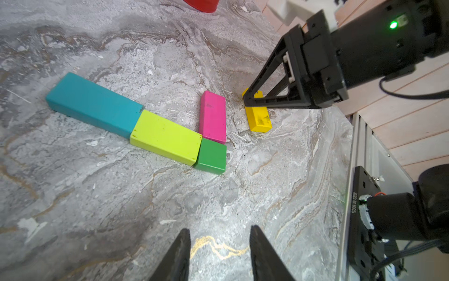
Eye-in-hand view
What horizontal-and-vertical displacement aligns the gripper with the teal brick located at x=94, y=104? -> It needs 100 mm to the left and 58 mm up.
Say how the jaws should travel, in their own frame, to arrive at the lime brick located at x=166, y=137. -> In the end effector's own frame, reaching the lime brick located at x=166, y=137 takes a move of 49 mm to the left, 28 mm up and 67 mm forward.
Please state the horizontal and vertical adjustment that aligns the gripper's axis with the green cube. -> Go 9 mm to the left and 6 mm up.
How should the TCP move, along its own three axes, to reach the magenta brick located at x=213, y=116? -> The hand-frame displacement from the fingertips to the magenta brick located at x=213, y=116 is 8 mm to the left, 33 mm up and 110 mm forward.
